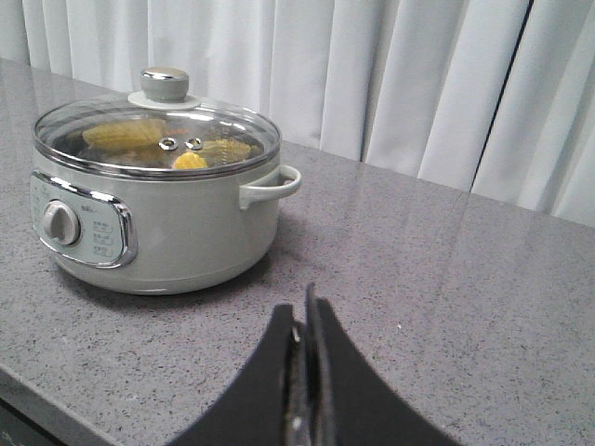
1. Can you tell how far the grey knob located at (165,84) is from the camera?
about 44 cm
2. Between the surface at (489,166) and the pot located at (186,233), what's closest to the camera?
the pot located at (186,233)
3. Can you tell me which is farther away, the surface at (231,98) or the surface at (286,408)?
the surface at (231,98)
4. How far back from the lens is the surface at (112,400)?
about 34 cm
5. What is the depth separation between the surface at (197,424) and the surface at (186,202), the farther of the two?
about 32 cm
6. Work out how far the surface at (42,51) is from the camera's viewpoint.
about 117 cm
